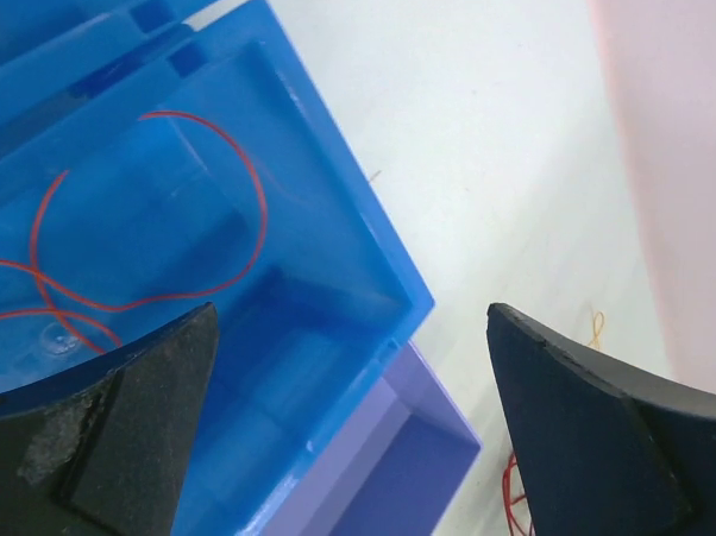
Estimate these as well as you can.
The blue bin @ (327, 239) sits seventy-seven millimetres from the gripper's fingertips.
